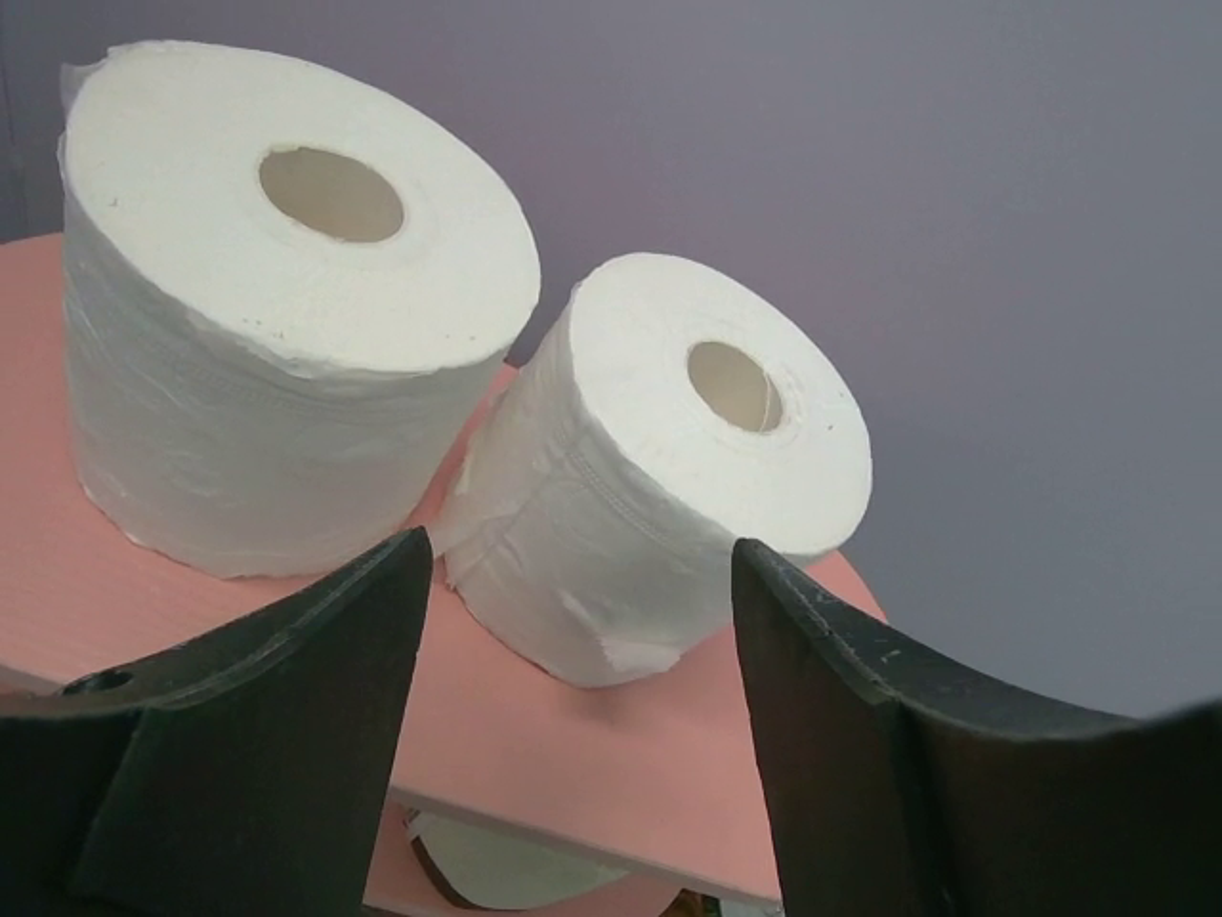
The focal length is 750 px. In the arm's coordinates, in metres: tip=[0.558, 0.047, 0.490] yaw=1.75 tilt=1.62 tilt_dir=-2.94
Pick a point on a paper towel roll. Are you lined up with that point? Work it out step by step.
Paper towel roll: pixel (302, 276)
Going straight down, the gripper lands at: (411, 736)
Error right in the picture ≈ -0.068 m
Error up in the picture ≈ 0.051 m
Picture right, in the arm's axes = (cos(yaw), sin(yaw)) = (cos(1.75), sin(1.75)) = (-0.178, 0.984)
Picture up, in the arm's axes = (-sin(yaw), cos(yaw)) = (-0.984, -0.178)
Move = error right × picture right + error up × picture up = -0.068 × (-0.178, 0.984) + 0.051 × (-0.984, -0.178) = (-0.038, -0.076) m
Goal = tip + move = (0.558, 0.047) + (-0.038, -0.076) = (0.520, -0.029) m
Distance to move = √((-0.038)² + (-0.076)²) = 0.085 m
Lined up (within 0.02 m)? 0.085 ≥ 0.02, so no
